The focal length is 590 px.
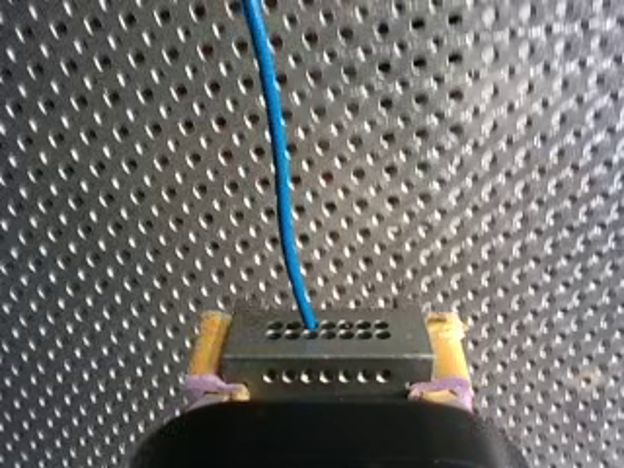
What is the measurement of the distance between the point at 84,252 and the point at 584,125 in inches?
12.72

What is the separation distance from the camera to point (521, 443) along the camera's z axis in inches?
17.44

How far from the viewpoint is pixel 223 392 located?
0.377 feet

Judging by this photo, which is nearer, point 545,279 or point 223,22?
point 223,22

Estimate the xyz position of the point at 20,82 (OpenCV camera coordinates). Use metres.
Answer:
(-0.170, -0.088, 0.349)

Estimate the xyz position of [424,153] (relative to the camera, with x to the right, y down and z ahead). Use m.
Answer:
(0.068, -0.049, 0.357)

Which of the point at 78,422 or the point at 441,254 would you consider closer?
the point at 441,254

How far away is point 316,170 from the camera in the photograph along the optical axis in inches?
14.32

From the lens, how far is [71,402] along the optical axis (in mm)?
443

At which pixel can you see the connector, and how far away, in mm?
(326, 350), 113 mm

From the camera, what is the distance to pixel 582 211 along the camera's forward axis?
1.213 ft

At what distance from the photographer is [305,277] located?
1.291 ft

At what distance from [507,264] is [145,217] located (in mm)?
238

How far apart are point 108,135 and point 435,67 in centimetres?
19.8

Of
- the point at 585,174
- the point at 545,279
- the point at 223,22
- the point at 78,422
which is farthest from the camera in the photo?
the point at 78,422

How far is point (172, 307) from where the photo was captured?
410 millimetres

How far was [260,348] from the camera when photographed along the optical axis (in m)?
0.115

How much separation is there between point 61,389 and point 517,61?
0.383m
